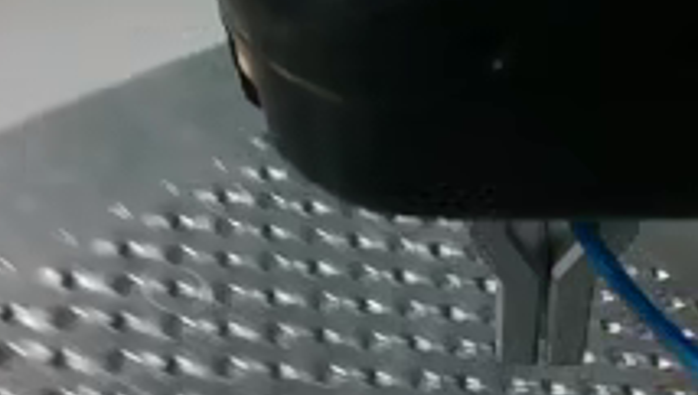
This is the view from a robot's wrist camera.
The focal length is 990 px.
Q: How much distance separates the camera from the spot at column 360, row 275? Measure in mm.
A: 321
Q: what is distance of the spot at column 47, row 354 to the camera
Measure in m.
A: 0.271
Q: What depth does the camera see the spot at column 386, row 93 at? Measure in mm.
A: 82
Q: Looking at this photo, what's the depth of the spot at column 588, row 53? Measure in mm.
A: 76
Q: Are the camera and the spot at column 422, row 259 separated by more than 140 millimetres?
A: Yep.
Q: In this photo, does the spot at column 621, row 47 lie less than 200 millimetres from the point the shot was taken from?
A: Yep.
